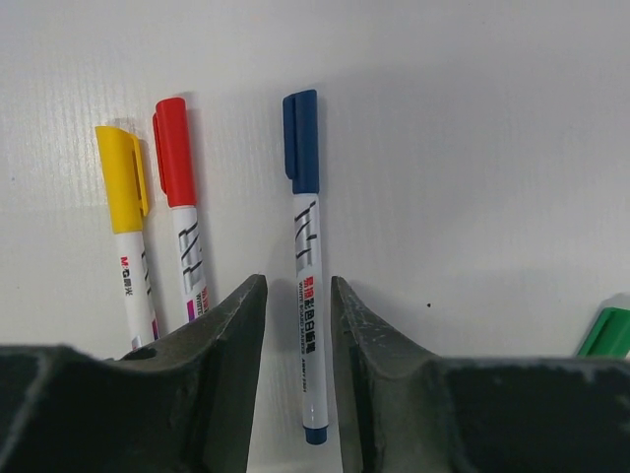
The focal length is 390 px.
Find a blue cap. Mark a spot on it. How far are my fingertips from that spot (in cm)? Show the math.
Where the fingertips would meet: at (317, 287), depth ≈ 14.9 cm
Blue cap: at (300, 150), depth ≈ 15.1 cm
Forward = object depth - fingertip depth = 15.1 - 14.9 = 0.2 cm
Right of the fingertips ≈ -0.6 cm
Down from the fingertips ≈ -5.4 cm
Total distance = √(forward² + right² + down²) = √(0.2² + (-0.6)² + (-5.4)²) = 5.4 cm
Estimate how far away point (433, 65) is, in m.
0.162
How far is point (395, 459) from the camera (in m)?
0.047
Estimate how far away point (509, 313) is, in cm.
16.5
